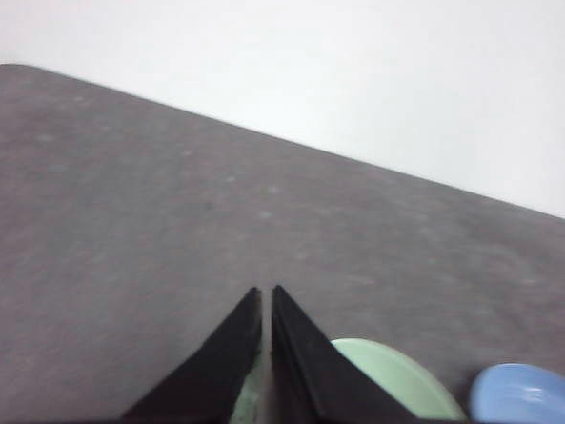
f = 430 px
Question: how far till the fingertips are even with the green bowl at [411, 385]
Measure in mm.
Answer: 164 millimetres ahead.

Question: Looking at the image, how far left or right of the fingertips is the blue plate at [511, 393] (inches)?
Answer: Maybe 9.4 inches right.

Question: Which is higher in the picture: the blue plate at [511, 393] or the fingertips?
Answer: In the picture, the fingertips appear higher than the blue plate at [511, 393].

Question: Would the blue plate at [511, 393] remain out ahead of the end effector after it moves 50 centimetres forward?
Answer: Nope

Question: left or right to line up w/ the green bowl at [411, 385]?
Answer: I'm going with right.

